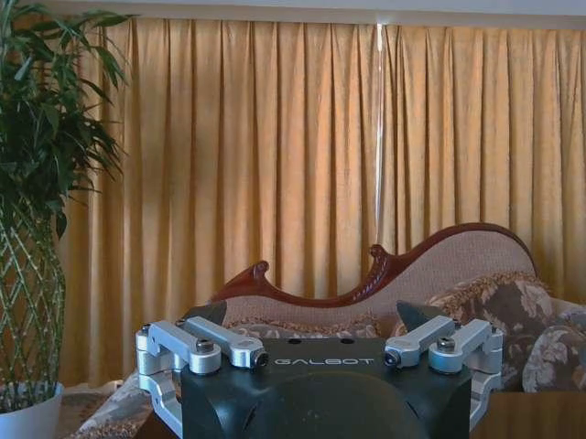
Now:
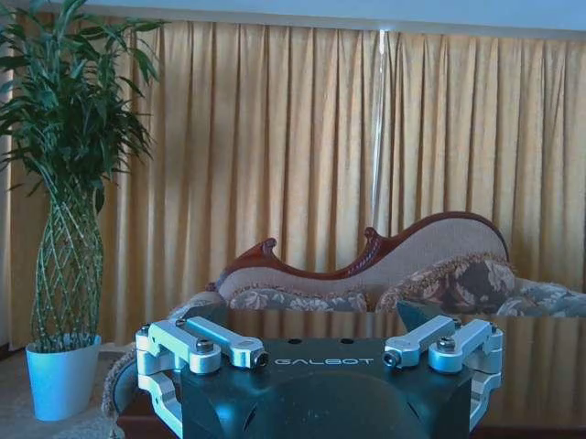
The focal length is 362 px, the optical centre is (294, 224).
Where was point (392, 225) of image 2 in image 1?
[399, 241]
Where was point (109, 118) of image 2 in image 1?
[63, 127]
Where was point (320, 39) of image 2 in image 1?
[311, 36]
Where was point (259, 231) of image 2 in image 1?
[250, 251]
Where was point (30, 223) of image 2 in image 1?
out of view
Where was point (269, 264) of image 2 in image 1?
[261, 292]
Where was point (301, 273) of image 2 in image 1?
[299, 300]
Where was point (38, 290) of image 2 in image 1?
out of view
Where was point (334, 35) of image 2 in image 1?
[327, 30]
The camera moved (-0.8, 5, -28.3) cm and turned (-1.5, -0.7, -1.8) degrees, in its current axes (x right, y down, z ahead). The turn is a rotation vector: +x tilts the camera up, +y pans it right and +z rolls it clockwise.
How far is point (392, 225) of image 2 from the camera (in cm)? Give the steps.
Same point in image 1: (399, 241)
Lens distortion: small
With the camera's turn undone = (399, 241) rotated by (1.5, 0.7, 1.8) degrees = (403, 235)
Disparity in x = 403 - 392 = 11 px
Pixels from centre = 403 - 294 = 109 px
Depth = (focal length * move right - pixels from centre * move ahead) / disparity = (362 * (-0.8) - 109 * (-28.3)) / 11 = (-289.6 - (-3084.7)) / 11 = 2795.1 / 11 = 254.1 cm
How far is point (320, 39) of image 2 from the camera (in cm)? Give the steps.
Same point in image 1: (311, 36)
Lens distortion: small
With the camera's turn undone = (311, 36) rotated by (1.5, 0.7, 1.8) degrees = (322, 24)
Disparity in y = 24 - 39 = -15 px
Pixels from centre = 24 - 224 = -200 px
Depth = (focal length * move down - pixels from centre * move ahead) / disparity = (362 * 5 - (-200) * (-28.3)) / (-15) = (1810 - 5660) / (-15) = -3850 / (-15) = 256.7 cm
